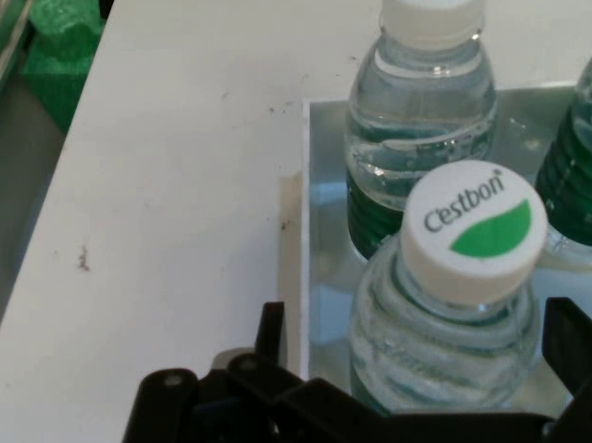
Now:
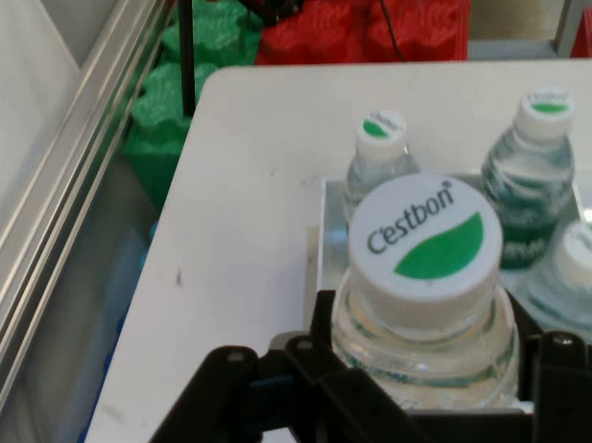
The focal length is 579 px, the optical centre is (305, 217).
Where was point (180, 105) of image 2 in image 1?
[96, 5]
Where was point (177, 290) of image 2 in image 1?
[84, 276]
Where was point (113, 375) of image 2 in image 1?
out of view
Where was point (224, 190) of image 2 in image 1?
[154, 122]
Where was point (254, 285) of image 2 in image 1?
[201, 267]
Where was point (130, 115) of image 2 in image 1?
[29, 21]
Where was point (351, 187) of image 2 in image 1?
[364, 106]
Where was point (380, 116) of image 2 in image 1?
out of view
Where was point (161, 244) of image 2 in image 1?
[59, 206]
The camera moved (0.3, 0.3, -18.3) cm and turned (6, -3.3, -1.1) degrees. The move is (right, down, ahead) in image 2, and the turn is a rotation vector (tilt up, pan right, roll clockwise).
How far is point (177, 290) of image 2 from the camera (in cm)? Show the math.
In image 1: (84, 276)
Lens distortion: small
Corrected for the turn = (84, 276) rotated by (-6, 3.3, 1.1) degrees = (117, 332)
Shift in x = 117 - 177 = -60 px
Pixels from centre = 117 - 305 = -188 px
Depth = (focal length * move right - pixels from centre * move ahead) / shift = (579 * 0.3 - (-188) * (-18.3)) / (-60) = (173.7 - 3440.4) / (-60) = -3266.7 / (-60) = 54.4 cm
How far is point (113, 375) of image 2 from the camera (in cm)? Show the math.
In image 1: out of view, so can't triangulate
Depth by eye ≈ 49.7 cm
